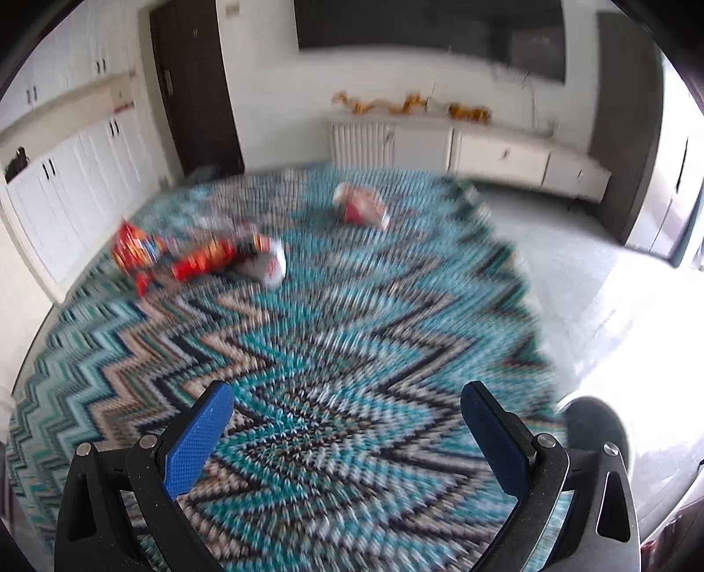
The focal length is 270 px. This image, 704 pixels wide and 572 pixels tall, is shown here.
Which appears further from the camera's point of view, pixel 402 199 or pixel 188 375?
pixel 402 199

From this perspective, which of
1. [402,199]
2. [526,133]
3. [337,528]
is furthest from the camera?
[526,133]

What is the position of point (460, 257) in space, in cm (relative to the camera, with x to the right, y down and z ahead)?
(9.8, -4.2, 21.8)

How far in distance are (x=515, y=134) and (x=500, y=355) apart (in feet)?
4.904

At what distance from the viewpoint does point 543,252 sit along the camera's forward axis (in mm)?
959

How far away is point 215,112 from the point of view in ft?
5.403

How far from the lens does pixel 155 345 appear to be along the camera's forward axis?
0.596 feet

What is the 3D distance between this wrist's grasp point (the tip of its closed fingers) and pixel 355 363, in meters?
0.034

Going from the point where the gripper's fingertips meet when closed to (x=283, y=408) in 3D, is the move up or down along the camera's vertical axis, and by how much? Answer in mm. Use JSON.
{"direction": "down", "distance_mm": 23}

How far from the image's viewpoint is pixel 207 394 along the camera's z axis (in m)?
0.092

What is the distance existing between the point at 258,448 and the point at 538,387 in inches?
6.76

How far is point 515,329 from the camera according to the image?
164mm

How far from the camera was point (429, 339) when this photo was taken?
0.170 m

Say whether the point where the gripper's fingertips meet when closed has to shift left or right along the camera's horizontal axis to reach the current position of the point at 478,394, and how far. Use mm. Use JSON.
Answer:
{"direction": "right", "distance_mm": 48}

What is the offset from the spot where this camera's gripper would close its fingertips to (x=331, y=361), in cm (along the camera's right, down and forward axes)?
(-1.1, -0.2, 3.7)

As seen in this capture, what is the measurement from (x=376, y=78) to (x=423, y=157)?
0.536 m

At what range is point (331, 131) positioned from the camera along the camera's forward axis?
1.091 m

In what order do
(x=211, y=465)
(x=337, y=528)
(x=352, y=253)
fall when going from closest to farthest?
(x=337, y=528), (x=211, y=465), (x=352, y=253)

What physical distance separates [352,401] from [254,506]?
0.271ft

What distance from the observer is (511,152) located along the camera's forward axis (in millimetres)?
1055

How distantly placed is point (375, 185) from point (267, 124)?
1445mm

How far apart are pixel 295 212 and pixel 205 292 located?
0.456 feet

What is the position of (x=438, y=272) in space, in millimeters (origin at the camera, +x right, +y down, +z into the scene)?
(73, -27, 209)

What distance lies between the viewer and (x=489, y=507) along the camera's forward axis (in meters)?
0.095

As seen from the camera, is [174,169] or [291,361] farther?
[174,169]

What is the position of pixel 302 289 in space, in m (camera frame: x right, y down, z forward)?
(-0.035, -0.013, 0.211)

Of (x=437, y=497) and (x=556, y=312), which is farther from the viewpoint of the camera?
(x=556, y=312)
